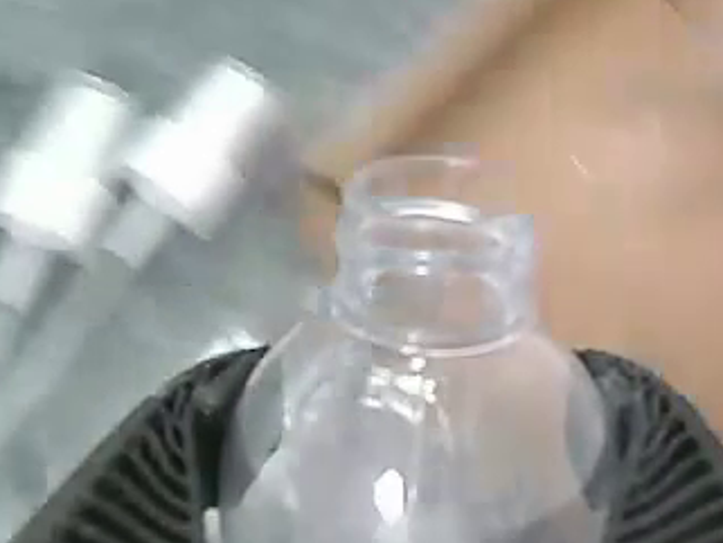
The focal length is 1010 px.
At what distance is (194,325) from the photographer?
0.864 feet

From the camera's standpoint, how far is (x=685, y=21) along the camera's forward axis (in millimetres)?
324

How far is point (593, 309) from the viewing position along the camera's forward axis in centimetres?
29.7

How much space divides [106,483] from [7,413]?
0.158 metres

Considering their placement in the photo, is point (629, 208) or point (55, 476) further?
point (629, 208)

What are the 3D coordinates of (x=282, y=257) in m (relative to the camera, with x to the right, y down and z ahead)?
(-0.021, -0.004, 0.272)

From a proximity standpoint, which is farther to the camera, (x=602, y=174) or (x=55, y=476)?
(x=602, y=174)

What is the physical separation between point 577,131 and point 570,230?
1.25 inches

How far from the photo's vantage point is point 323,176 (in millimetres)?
238

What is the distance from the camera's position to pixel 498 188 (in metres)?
0.296

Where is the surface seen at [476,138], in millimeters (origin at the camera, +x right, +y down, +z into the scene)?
(34, -39, 296)

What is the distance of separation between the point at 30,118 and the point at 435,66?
4.03 inches

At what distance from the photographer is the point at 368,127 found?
23.1cm

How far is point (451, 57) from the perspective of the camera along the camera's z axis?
0.248 meters

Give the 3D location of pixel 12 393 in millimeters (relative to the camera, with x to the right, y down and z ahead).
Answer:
(-81, 28, 250)

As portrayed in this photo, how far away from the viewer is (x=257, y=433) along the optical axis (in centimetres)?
11.7

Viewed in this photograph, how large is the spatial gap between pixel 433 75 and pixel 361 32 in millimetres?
55

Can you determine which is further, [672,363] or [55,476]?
[672,363]

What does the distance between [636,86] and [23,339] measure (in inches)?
7.59

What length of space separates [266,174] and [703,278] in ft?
0.457

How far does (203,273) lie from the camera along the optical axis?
266 mm
